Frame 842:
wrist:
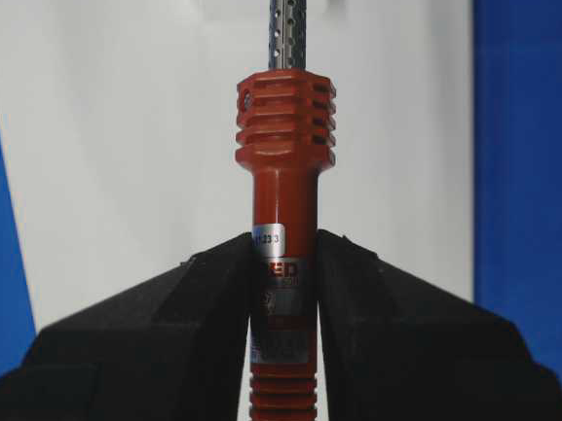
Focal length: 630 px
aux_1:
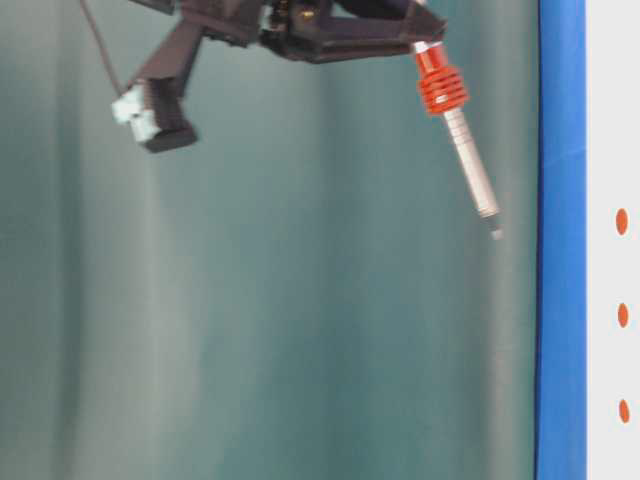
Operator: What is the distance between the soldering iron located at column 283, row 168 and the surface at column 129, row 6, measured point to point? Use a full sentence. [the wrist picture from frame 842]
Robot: The real-world distance between the soldering iron located at column 283, row 168 and the surface at column 129, row 6 is approximately 6.8 inches.
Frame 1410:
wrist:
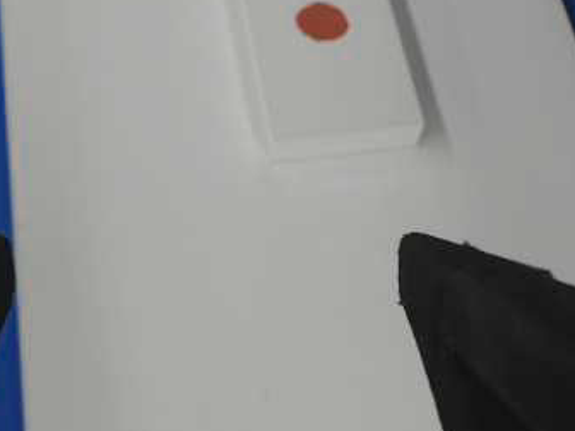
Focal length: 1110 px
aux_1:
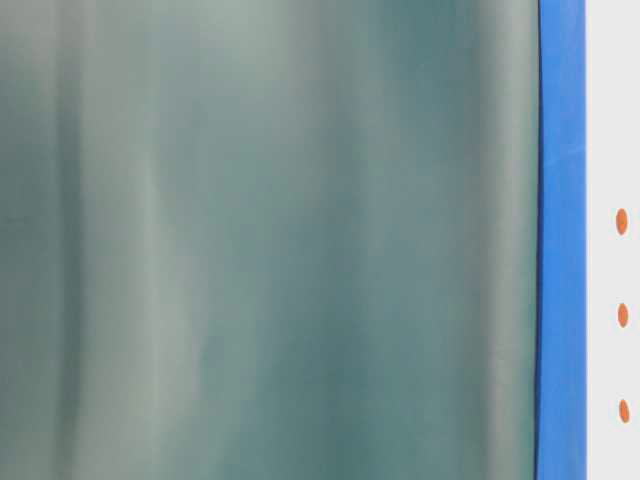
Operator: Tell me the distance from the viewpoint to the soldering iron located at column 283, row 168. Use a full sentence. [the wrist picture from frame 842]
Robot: From where the picture was taken, the soldering iron located at column 283, row 168 is about 6.0 inches away.
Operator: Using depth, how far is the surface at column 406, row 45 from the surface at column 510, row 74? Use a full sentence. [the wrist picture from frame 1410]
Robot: A straight line from the surface at column 406, row 45 to the surface at column 510, row 74 would be 1.6 inches long.
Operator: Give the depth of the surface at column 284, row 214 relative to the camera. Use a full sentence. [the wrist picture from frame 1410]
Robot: The image puts the surface at column 284, row 214 at a depth of 15.6 inches.
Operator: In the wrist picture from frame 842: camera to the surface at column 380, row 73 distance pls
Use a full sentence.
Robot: Measured from the camera, the surface at column 380, row 73 is 12.4 inches away.
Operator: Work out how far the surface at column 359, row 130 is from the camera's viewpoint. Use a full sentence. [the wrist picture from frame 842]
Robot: The estimated depth of the surface at column 359, row 130 from the camera is 12.7 inches.
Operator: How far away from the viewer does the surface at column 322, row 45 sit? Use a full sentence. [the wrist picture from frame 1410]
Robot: The distance between the lens and the surface at column 322, row 45 is 16.3 inches.
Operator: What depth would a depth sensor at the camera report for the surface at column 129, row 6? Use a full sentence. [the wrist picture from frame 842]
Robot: The camera is separated from the surface at column 129, row 6 by 11.3 inches.
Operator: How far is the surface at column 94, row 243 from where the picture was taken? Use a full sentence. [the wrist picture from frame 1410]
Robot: The camera depth at the surface at column 94, row 243 is 15.2 inches.
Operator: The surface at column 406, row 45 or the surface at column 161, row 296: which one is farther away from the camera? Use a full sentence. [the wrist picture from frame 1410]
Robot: Ranking the surface at column 406, row 45 and the surface at column 161, row 296 by depth, the farther comes out as the surface at column 406, row 45.
